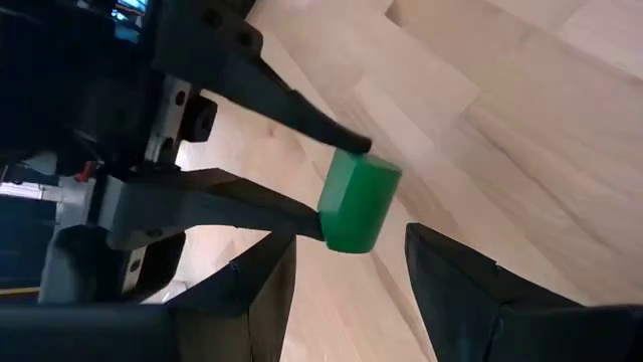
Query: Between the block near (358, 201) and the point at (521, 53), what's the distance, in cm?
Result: Estimated: 17 centimetres.
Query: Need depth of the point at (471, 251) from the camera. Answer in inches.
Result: Depth: 3 inches.
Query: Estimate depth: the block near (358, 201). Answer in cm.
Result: About 11 centimetres from the camera.
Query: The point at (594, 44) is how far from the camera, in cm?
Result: About 18 centimetres from the camera.
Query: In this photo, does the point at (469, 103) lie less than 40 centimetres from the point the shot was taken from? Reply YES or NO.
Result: YES
